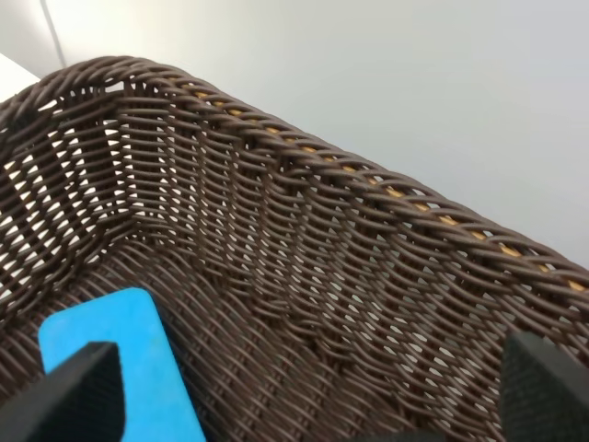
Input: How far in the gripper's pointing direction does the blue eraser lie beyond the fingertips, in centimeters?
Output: About 11.5cm along the axis.
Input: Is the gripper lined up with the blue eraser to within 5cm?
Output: No
